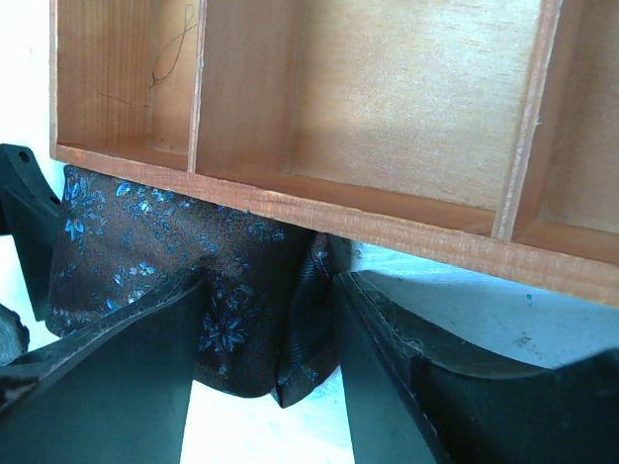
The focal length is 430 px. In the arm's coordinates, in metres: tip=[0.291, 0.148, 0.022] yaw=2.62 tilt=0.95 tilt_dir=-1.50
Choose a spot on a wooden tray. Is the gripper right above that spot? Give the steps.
Wooden tray: pixel (459, 127)
Spot straight below the gripper: (268, 278)
Offset right in the picture ≈ 0.056 m
Offset up in the picture ≈ 0.049 m
Picture right, in the arm's axes = (cos(yaw), sin(yaw)) = (cos(2.62), sin(2.62)) = (-0.867, 0.498)
Picture up, in the arm's axes = (-sin(yaw), cos(yaw)) = (-0.498, -0.867)
Move = offset right × picture right + offset up × picture up = 0.056 × (-0.867, 0.498) + 0.049 × (-0.498, -0.867) = (-0.073, -0.015) m
Goal = tip + move = (0.291, 0.148) + (-0.073, -0.015) = (0.218, 0.133) m
Length of the move = √((-0.073)² + (-0.015)²) = 0.075 m
Lined up (within 0.02 m)? 0.075 ≥ 0.02, so no
